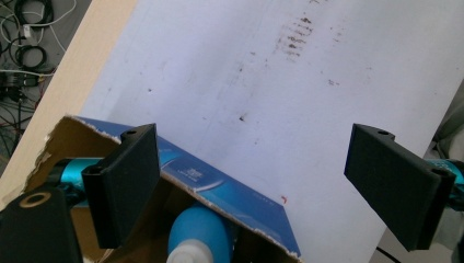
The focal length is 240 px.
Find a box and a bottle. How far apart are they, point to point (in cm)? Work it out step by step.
Box: at (82, 137), depth ≈ 25.4 cm
Bottle: at (200, 243), depth ≈ 18.1 cm
Difference in the image plane ≈ 15.8 cm
Depth difference = 25.4 - 18.1 = 7.3 cm
Straight-line distance = √(difference in the image plane² + depth difference²) = √(15.8² + 7.3²) = 17.4 cm
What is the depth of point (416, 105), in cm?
34.3
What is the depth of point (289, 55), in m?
0.363
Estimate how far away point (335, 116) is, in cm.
35.2
